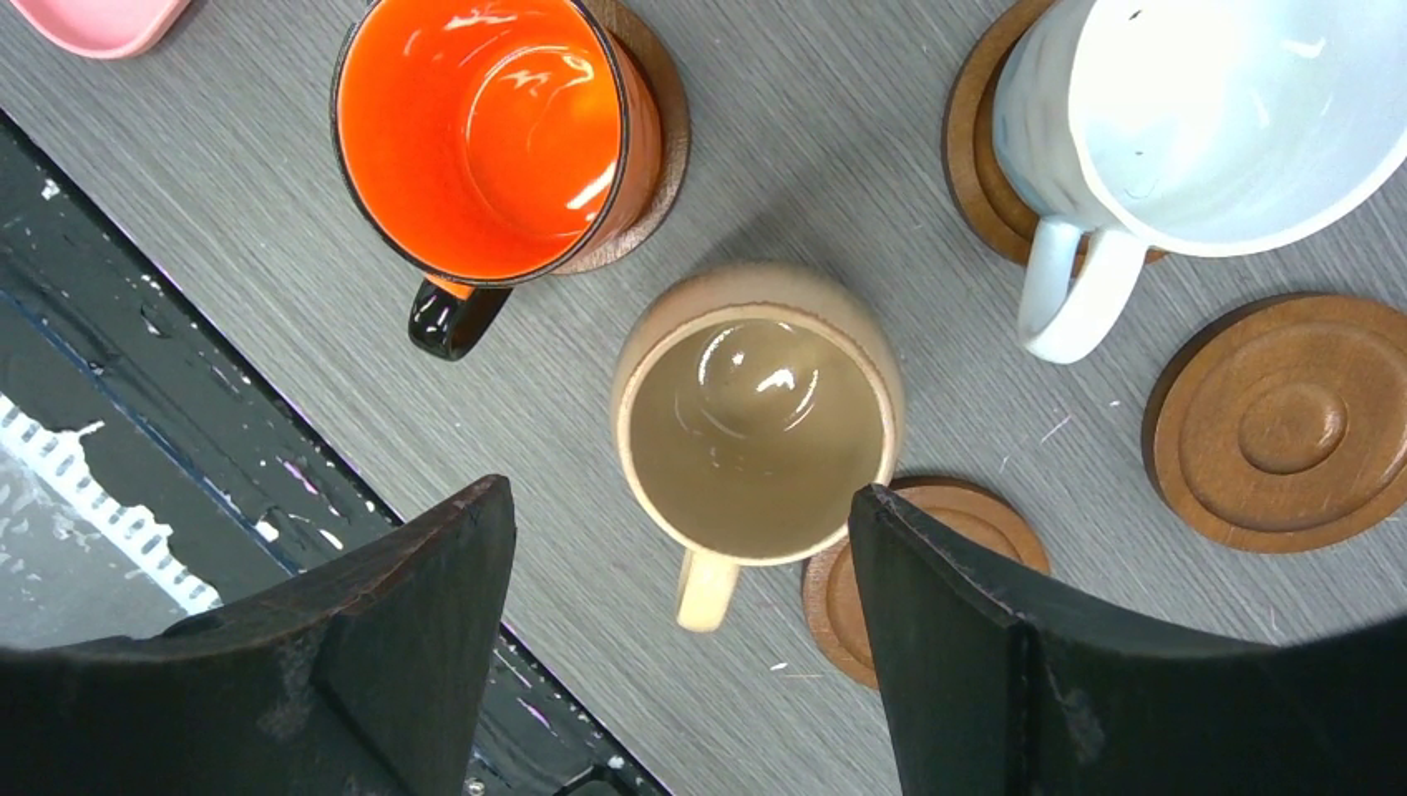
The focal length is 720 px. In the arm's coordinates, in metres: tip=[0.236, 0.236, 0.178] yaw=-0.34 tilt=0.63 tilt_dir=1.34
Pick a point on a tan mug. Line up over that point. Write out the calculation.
Tan mug: pixel (759, 388)
Where the gripper would land: (715, 357)
Error right in the picture ≈ 0.018 m
Error up in the picture ≈ -0.013 m
Picture right, in the arm's axes = (cos(yaw), sin(yaw)) = (cos(-0.34), sin(-0.34)) = (0.943, -0.333)
Picture up, in the arm's axes = (-sin(yaw), cos(yaw)) = (0.333, 0.943)
Move = error right · picture right + error up · picture up = 0.018 · (0.943, -0.333) + (-0.013) · (0.333, 0.943) = (0.013, -0.018) m
Target = tip + move = (0.236, 0.236) + (0.013, -0.018) = (0.249, 0.218) m
Distance to move = √(0.013² + (-0.018)²) = 0.022 m
Lined up to begin with (within 0.02 m)? 0.022 ≥ 0.02, so no
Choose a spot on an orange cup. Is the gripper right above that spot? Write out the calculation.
Orange cup: pixel (495, 116)
Where the gripper would land: (715, 357)
Error right in the picture ≈ -0.085 m
Error up in the picture ≈ 0.095 m
Picture right, in the arm's axes = (cos(yaw), sin(yaw)) = (cos(-0.34), sin(-0.34)) = (0.943, -0.333)
Picture up, in the arm's axes = (-sin(yaw), cos(yaw)) = (0.333, 0.943)
Move = error right · picture right + error up · picture up = -0.085 · (0.943, -0.333) + 0.095 · (0.333, 0.943) = (-0.049, 0.118) m
Target = tip + move = (0.236, 0.236) + (-0.049, 0.118) = (0.187, 0.354) m
Distance to move = √((-0.049)² + 0.118²) = 0.128 m
Lined up (within 0.02 m)? 0.128 ≥ 0.02, so no
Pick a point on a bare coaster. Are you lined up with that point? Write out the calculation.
Bare coaster: pixel (1276, 407)
Where the gripper would land: (715, 357)
Error right in the picture ≈ 0.230 m
Error up in the picture ≈ -0.016 m
Picture right, in the arm's axes = (cos(yaw), sin(yaw)) = (cos(-0.34), sin(-0.34)) = (0.943, -0.333)
Picture up, in the arm's axes = (-sin(yaw), cos(yaw)) = (0.333, 0.943)
Move = error right · picture right + error up · picture up = 0.230 · (0.943, -0.333) + (-0.016) · (0.333, 0.943) = (0.212, -0.092) m
Target = tip + move = (0.236, 0.236) + (0.212, -0.092) = (0.448, 0.144) m
Distance to move = √(0.212² + (-0.092)²) = 0.231 m
Lined up (within 0.02 m)? 0.231 ≥ 0.02, so no
